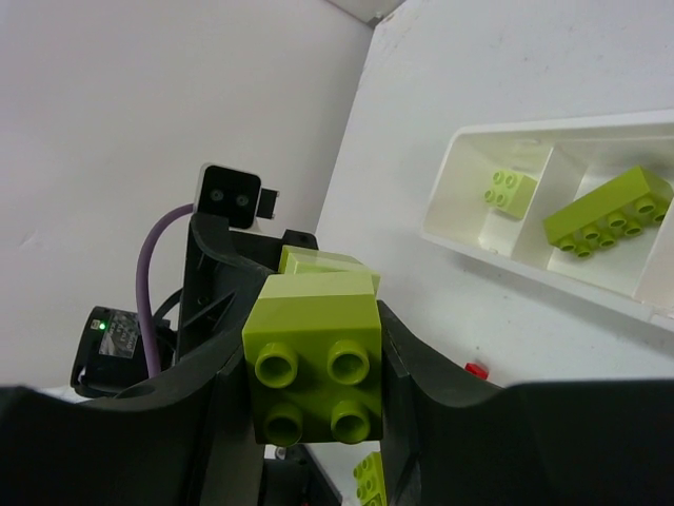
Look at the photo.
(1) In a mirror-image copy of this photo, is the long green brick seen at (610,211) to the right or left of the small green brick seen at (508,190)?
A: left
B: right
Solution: A
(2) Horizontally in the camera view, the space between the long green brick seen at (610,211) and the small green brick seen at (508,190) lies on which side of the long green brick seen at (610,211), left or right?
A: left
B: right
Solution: A
